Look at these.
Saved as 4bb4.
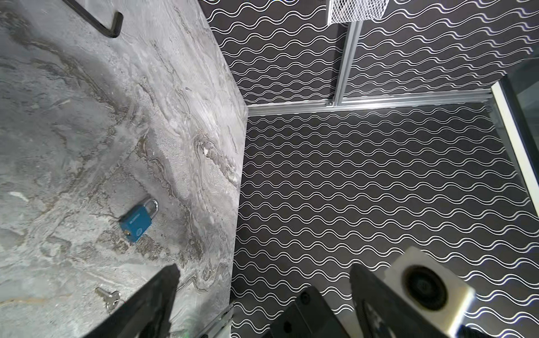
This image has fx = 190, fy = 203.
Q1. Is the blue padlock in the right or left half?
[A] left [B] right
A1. A

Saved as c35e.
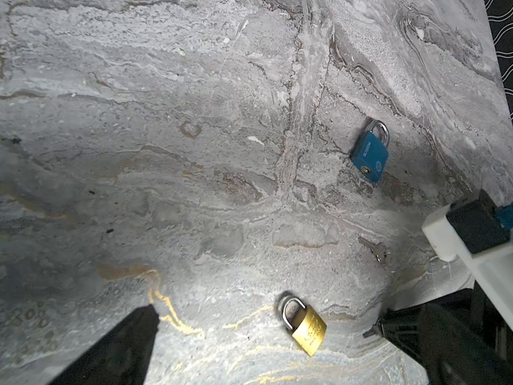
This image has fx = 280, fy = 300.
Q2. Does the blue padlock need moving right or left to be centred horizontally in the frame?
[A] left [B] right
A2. A

